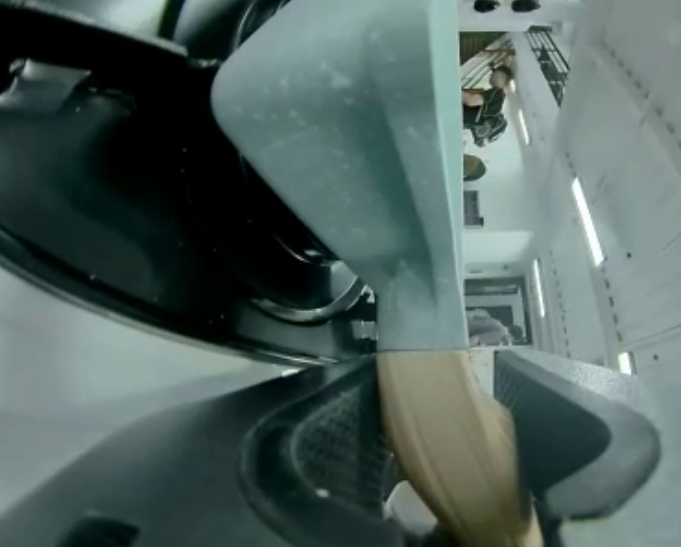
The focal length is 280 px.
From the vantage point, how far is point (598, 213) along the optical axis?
2468 mm

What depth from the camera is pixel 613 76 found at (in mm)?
1434

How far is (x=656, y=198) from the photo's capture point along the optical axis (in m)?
1.380

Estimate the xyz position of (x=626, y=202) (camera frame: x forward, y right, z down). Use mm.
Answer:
(1852, 2968, -648)

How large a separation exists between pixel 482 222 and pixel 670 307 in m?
3.136

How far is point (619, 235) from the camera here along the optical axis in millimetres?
2072

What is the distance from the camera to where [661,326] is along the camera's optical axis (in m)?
1.464

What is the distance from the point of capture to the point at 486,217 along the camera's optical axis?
13.566 feet

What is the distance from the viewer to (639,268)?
176.0 cm

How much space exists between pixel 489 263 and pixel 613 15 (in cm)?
423.7

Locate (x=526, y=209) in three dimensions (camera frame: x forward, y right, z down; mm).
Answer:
(3803, 3030, -995)

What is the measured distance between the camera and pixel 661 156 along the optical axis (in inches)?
42.49

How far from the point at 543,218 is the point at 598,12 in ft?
10.604

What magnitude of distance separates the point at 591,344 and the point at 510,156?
3438mm
